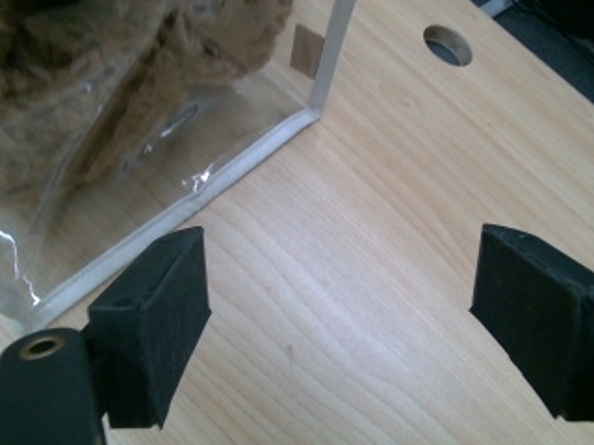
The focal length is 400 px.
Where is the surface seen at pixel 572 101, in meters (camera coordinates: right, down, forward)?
(0.260, -0.115, 0.370)

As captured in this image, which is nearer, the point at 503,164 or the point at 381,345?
the point at 381,345

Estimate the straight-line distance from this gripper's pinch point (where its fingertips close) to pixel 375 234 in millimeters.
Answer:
138

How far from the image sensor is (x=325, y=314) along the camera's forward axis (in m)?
0.215

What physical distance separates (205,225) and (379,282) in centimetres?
10.4

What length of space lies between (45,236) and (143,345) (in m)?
0.157

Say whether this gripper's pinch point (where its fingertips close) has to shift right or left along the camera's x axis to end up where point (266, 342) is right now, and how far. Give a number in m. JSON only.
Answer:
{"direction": "left", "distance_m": 0.027}

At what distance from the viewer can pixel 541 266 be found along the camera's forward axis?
7.5 cm

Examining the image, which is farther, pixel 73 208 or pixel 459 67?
pixel 459 67

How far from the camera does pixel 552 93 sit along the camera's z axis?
0.365m

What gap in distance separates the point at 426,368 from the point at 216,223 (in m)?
0.139

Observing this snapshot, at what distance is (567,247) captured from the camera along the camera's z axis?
0.287m

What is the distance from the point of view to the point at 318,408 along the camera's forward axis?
194mm

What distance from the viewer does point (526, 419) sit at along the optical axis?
22.2 centimetres

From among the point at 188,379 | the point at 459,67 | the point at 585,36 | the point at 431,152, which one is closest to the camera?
the point at 188,379

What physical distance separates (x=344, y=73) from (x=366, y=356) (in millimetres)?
201

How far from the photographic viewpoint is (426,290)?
0.238 meters

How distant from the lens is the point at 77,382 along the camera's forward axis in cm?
5.5

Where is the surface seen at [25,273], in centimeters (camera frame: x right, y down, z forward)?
(-12.2, 2.3, 18.2)

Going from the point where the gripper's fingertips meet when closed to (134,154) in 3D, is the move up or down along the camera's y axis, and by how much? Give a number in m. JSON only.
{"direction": "up", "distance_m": 0.045}

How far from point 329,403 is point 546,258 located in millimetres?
147

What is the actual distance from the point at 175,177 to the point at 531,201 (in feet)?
0.833

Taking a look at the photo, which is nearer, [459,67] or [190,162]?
[190,162]

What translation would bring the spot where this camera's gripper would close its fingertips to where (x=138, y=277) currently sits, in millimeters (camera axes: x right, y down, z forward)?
(-41, 2, -37)

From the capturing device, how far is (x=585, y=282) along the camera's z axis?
69mm

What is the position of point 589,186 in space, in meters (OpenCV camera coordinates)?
(0.241, -0.030, 0.324)

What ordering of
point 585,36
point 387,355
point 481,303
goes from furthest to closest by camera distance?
1. point 585,36
2. point 387,355
3. point 481,303
